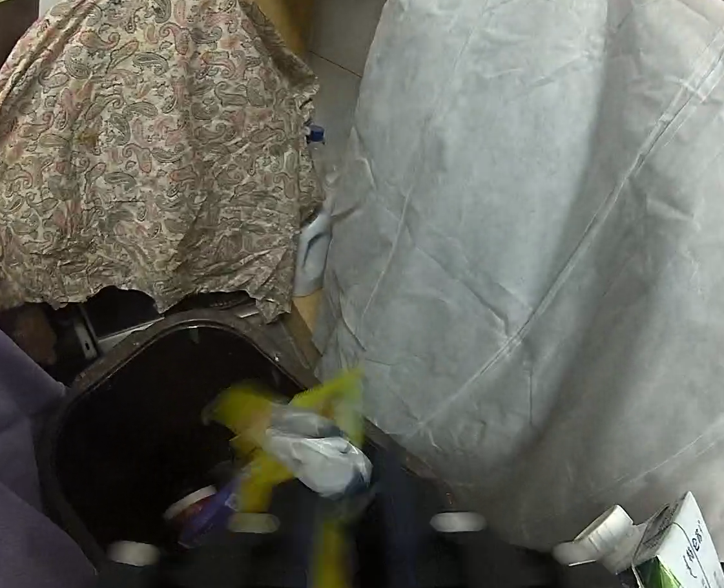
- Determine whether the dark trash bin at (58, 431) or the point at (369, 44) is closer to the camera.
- The dark trash bin at (58, 431).
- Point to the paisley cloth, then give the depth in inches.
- (142, 159), 19 inches
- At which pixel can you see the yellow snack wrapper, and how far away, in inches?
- (316, 450), 4 inches
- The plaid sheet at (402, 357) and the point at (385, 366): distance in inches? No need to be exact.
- Not visible.
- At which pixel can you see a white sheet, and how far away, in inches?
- (581, 205), 10 inches
